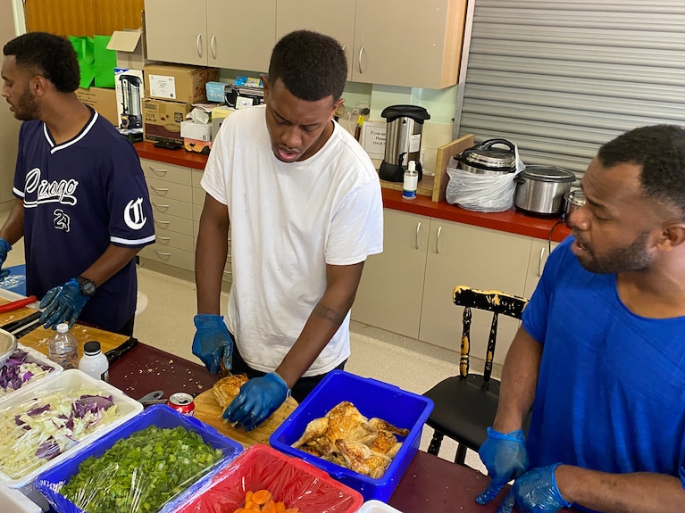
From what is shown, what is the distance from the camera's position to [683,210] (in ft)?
3.38

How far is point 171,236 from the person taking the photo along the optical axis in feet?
13.2

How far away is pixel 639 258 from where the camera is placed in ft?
3.59

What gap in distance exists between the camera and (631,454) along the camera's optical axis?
1.23 m

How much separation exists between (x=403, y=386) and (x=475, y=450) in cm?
122

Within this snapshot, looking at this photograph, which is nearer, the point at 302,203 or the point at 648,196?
the point at 648,196

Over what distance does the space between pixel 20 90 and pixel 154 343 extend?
5.96ft

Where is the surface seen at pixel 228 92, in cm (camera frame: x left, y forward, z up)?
(74, 375, 106)

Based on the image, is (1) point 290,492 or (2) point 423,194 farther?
(2) point 423,194

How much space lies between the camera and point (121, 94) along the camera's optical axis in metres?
4.13

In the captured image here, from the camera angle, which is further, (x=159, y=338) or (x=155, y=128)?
(x=155, y=128)

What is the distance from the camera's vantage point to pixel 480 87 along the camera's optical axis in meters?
3.33

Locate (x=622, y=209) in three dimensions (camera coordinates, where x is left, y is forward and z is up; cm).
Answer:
(-51, 107, 9)

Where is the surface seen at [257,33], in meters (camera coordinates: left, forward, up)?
(0.52, 3.52, 1.36)

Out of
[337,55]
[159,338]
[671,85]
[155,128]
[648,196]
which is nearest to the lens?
[648,196]

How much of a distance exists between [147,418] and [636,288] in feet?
3.43

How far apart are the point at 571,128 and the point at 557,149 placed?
0.43ft

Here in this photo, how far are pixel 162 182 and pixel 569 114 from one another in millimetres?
2580

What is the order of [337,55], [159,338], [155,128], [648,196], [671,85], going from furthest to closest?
[155,128] → [159,338] → [671,85] → [337,55] → [648,196]

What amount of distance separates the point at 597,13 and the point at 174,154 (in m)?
2.63

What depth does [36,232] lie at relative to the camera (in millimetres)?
1870

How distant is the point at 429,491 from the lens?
118 cm

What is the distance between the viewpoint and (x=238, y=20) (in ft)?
11.7
